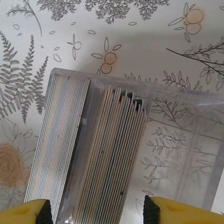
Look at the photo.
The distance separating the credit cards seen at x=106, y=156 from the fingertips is 1 inch.
